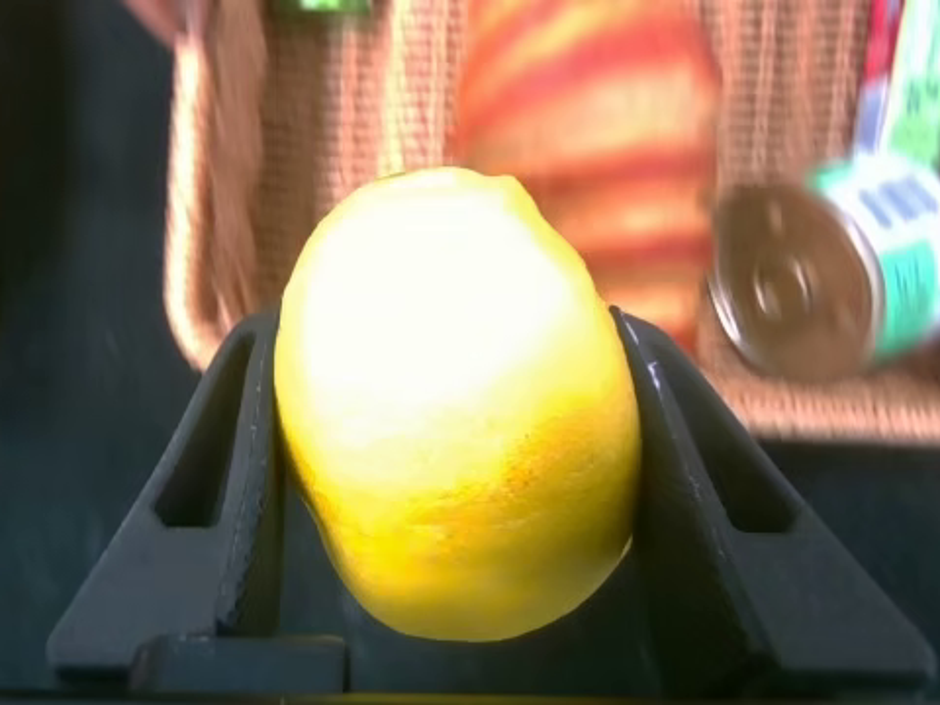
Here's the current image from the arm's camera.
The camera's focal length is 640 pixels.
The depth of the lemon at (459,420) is 10 cm.
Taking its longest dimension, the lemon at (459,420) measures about 8 cm.
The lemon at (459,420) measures 6 cm across.
